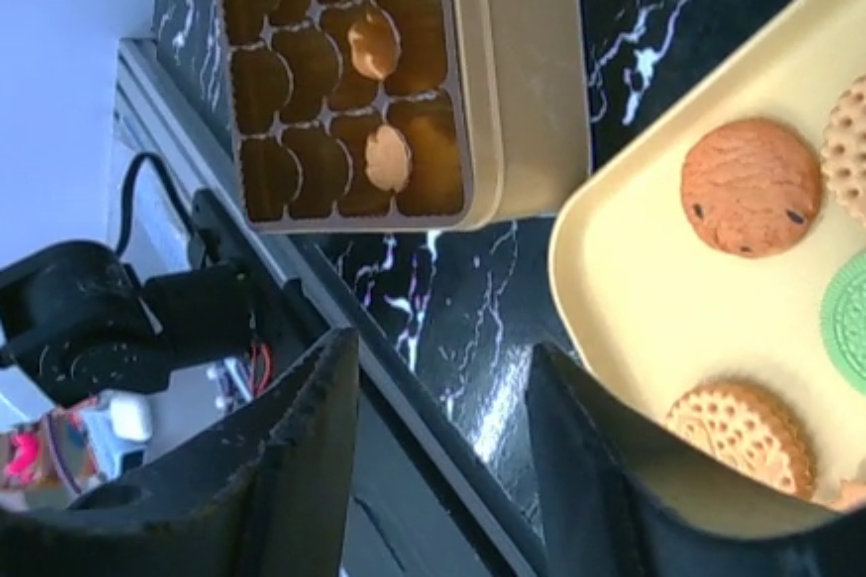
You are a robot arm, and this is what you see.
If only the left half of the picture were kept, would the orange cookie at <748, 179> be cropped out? yes
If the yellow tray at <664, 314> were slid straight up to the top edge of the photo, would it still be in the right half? yes
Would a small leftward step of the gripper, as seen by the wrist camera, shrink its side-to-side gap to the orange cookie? no
